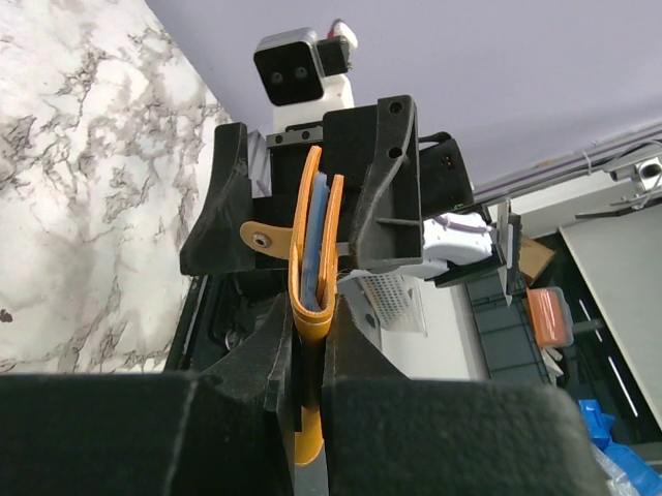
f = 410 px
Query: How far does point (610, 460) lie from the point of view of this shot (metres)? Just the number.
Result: 1.908
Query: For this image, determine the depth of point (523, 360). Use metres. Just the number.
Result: 2.264
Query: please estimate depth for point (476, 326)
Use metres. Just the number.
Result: 2.508
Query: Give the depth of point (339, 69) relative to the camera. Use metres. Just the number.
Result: 0.273
